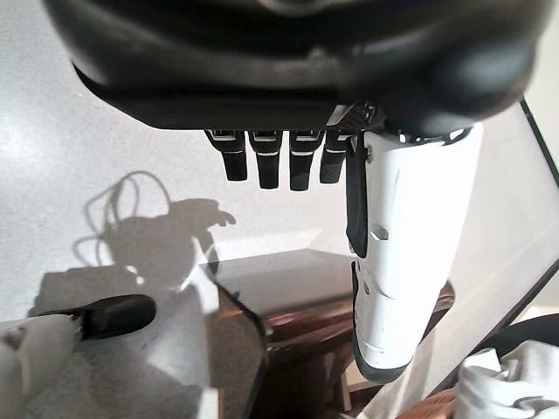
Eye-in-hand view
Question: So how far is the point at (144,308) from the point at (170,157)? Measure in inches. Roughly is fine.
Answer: Around 12 inches.

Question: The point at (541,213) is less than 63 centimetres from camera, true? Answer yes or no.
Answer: No.

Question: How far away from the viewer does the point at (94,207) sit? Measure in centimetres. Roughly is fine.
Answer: Around 51 centimetres.

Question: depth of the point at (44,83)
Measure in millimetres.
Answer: Around 524 millimetres.

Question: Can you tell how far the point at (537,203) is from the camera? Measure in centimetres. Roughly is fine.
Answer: Around 118 centimetres.

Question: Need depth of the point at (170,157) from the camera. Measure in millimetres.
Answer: Around 587 millimetres.

